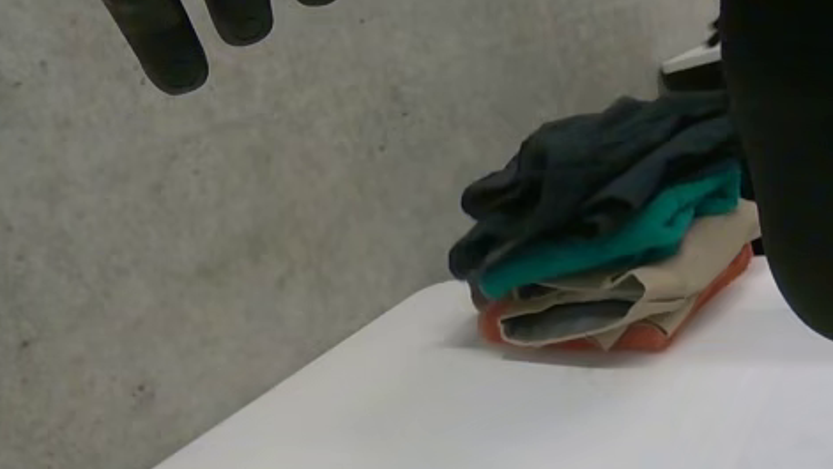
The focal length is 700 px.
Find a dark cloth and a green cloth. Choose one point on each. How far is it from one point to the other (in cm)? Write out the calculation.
Dark cloth: pixel (588, 172), depth ≈ 58.2 cm
Green cloth: pixel (653, 234), depth ≈ 55.8 cm
Offset across the image ≈ 7.1 cm
Depth offset = 58.2 − 55.8 = 2.4 cm
Total distance = √(offset across the image² + depth offset²) = √(7.1² + 2.4²) = 7.5 cm
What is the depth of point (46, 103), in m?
0.651
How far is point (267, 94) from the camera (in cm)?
83.8
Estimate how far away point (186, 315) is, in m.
0.736
